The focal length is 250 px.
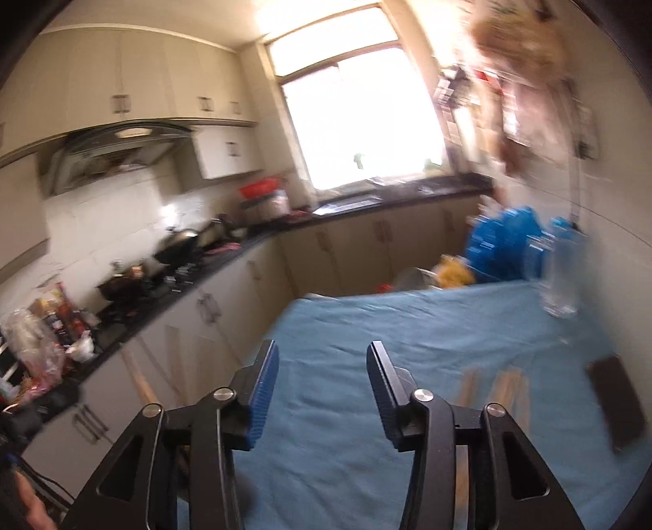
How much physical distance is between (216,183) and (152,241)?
72.3 centimetres

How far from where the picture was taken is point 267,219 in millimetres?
1631

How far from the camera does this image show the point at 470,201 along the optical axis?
3.844 ft

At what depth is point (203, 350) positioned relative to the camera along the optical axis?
3.441 feet

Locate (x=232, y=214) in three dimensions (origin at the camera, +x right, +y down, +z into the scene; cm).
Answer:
(-77.6, -59.1, 204.7)

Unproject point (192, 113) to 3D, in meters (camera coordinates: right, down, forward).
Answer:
(-0.831, -1.091, 1.189)

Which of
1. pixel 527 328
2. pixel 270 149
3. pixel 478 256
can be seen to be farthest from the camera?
pixel 270 149

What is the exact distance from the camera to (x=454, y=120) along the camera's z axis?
4.136 feet

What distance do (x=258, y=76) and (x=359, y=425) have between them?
2.52 metres

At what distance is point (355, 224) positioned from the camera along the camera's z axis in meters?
1.48

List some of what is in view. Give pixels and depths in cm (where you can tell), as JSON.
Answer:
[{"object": "blue bag", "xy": [501, 249], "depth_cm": 59.4}, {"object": "clear bottle", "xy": [562, 277]}, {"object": "dark flat slab", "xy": [615, 404]}]

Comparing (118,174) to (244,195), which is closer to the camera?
(118,174)

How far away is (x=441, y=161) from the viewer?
160.7 cm

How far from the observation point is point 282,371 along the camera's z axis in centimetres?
43.6

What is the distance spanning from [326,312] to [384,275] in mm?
1059

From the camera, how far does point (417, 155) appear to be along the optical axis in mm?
1673

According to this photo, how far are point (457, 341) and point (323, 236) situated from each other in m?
1.30

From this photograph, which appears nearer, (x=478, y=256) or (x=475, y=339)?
(x=475, y=339)
